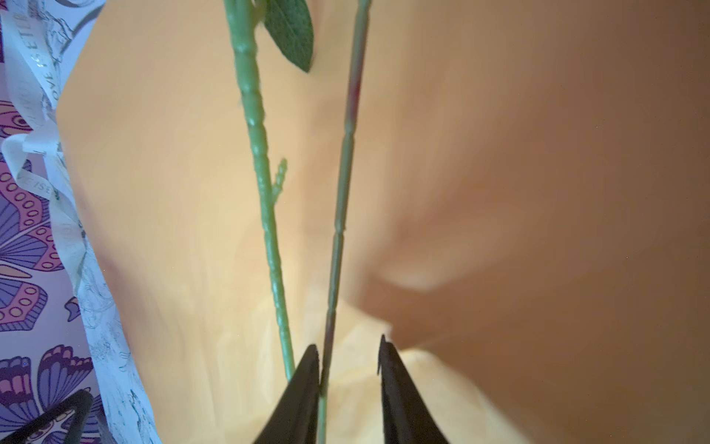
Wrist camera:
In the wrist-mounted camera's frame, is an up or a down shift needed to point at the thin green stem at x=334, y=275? up
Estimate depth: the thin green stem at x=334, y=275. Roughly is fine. 11 cm
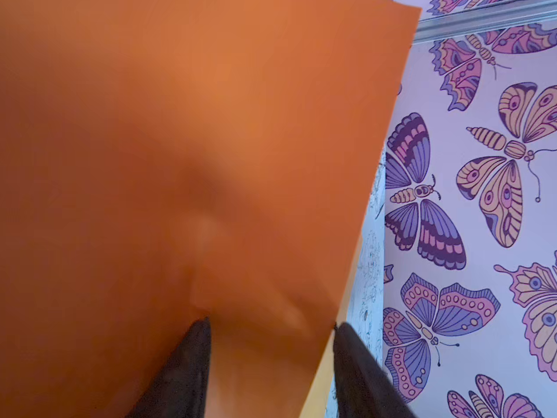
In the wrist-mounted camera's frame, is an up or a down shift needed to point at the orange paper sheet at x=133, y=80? up
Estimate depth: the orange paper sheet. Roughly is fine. 7 cm
